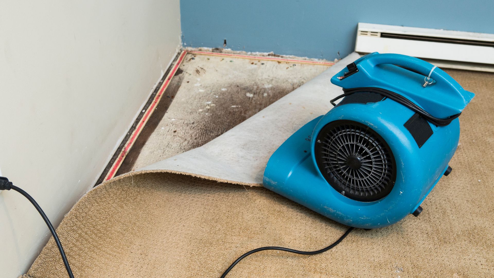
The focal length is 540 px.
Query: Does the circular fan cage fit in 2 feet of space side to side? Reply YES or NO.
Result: YES
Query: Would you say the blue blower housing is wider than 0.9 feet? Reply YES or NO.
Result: YES
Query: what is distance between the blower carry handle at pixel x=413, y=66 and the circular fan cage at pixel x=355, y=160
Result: 0.9 feet
